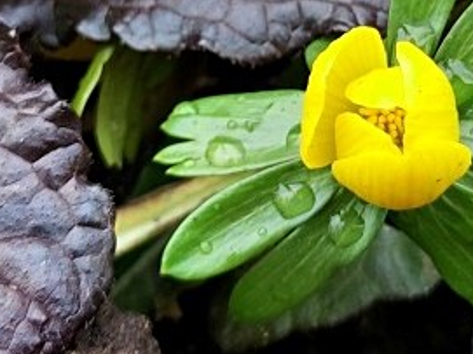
Question: Report the depth value at the yellow winter aconite flower located at (383, 122). Answer in a sentence.
Answer: In this image, the depth of the yellow winter aconite flower located at (383, 122) is roughly 7.1 inches.

Question: Please tell me the depth of the leaf rosette located at (418, 145) as seen from the camera. Answer in a sentence.
Answer: The leaf rosette located at (418, 145) has a depth from the camera of 6.9 inches.

Question: Please report the distance between the lens and point (452, 211). Answer in a sentence.
Answer: Relative to the camera, point (452, 211) sits at a depth of 7.4 inches.

Question: Camera-to-point (273, 175) range? Tell me briefly.
Answer: Point (273, 175) has a depth from the camera of 7.3 inches.

Question: Can you measure the yellow winter aconite flower located at (383, 122) to the leaf rosette located at (418, 145)? Answer in a sentence.
Answer: The vector from the yellow winter aconite flower located at (383, 122) to the leaf rosette located at (418, 145) has a length of 0.3 inches.

Question: For this image, determine the depth of point (344, 67). Tell me briefly.
Answer: The depth of point (344, 67) is 7.1 inches.

